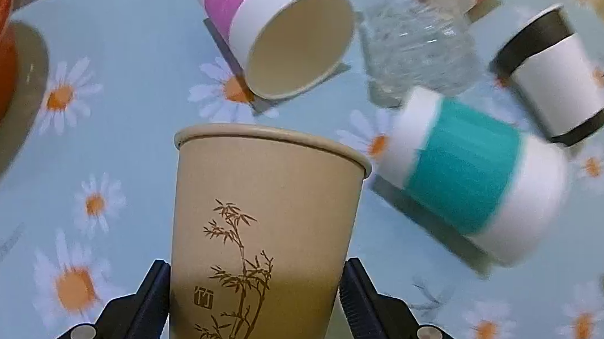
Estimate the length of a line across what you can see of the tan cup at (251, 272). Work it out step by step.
Physical span: about 5.3 cm
Opposite edges: (171, 267), (340, 279)
Span in pixels = sqrt((340 - 171)^2 + (279 - 267)^2) = 169 px
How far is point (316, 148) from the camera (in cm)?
9.5
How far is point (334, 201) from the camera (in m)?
0.099
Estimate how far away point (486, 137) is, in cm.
14.0
